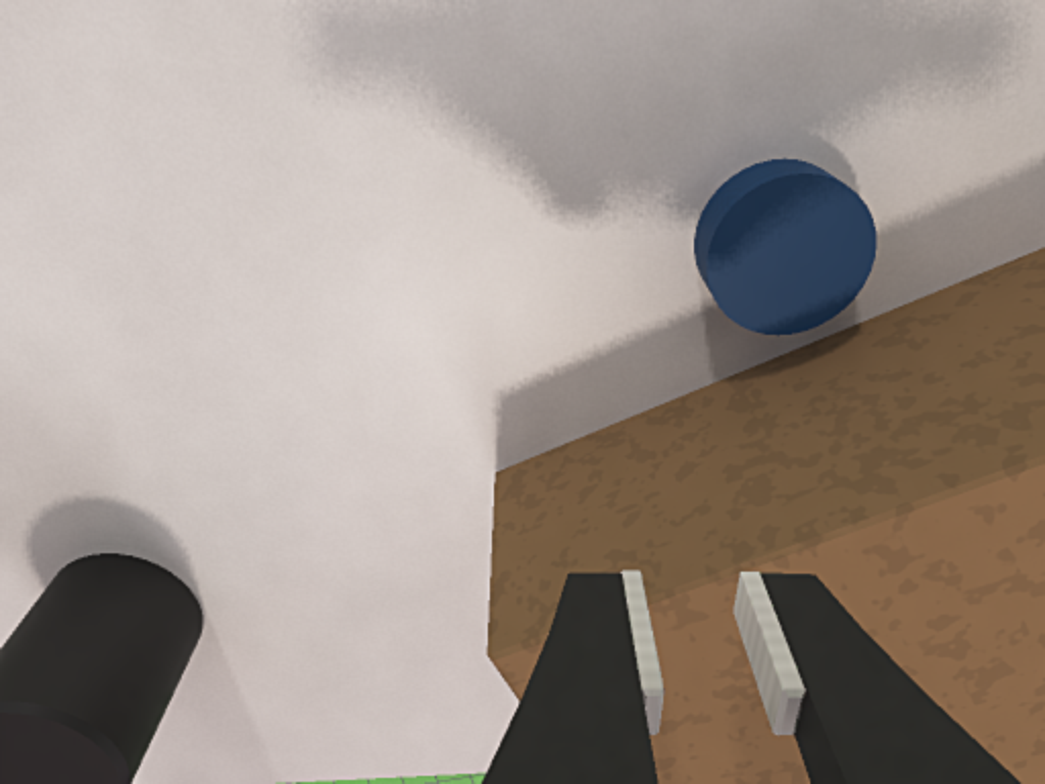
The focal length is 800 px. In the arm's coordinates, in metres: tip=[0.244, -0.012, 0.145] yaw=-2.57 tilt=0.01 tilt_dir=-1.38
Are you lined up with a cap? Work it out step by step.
Cap: pixel (784, 246)
Where the gripper would land: (618, 338)
Offset right in the picture: about 0.025 m
Offset up in the picture: about 0.023 m
Picture right, in the arm's axes = (cos(yaw), sin(yaw)) = (cos(-2.57), sin(-2.57)) = (-0.841, -0.541)
Picture up, in the arm's axes = (-sin(yaw), cos(yaw)) = (0.541, -0.841)
Move = offset right * picture right + offset up * picture up = 0.025 * (-0.841, -0.541) + 0.023 * (0.541, -0.841) = (-0.009, -0.033) m
New position = tip + move = (0.244, -0.012) + (-0.009, -0.033) = (0.235, -0.045) m
Length of the move = sqrt((-0.009)^2 + (-0.033)^2) = 0.034 m
Lined up (within 0.02 m)? 0.034 >= 0.02, so no
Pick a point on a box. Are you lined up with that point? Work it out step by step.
Box: pixel (831, 488)
Where the gripper would land: (618, 338)
Offset right in the picture: about 0.028 m
Offset up in the picture: about -0.005 m
Picture right, in the arm's axes = (cos(yaw), sin(yaw)) = (cos(-2.57), sin(-2.57)) = (-0.841, -0.541)
Picture up, in the arm's axes = (-sin(yaw), cos(yaw)) = (0.541, -0.841)
Move = offset right * picture right + offset up * picture up = 0.028 * (-0.841, -0.541) + (-0.005) * (0.541, -0.841) = (-0.026, -0.011) m
New position = tip + move = (0.244, -0.012) + (-0.026, -0.011) = (0.218, -0.023) m
Length of the move = sqrt((-0.026)^2 + (-0.011)^2) = 0.028 m
Lined up (within 0.02 m)? 0.028 >= 0.02, so no
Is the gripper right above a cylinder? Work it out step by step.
Cylinder: pixel (94, 670)
Where the gripper would land: (618, 338)
Offset right in the picture: about -0.101 m
Offset up in the picture: about -0.057 m
Picture right, in the arm's axes = (cos(yaw), sin(yaw)) = (cos(-2.57), sin(-2.57)) = (-0.841, -0.541)
Picture up, in the arm's axes = (-sin(yaw), cos(yaw)) = (0.541, -0.841)
Move = offset right * picture right + offset up * picture up = -0.101 * (-0.841, -0.541) + (-0.057) * (0.541, -0.841) = (0.054, 0.103) m
New position = tip + move = (0.244, -0.012) + (0.054, 0.103) = (0.298, 0.091) m
Length of the move = sqrt(0.054^2 + 0.103^2) = 0.116 m
Lined up (within 0.02 m)? 0.116 >= 0.02, so no
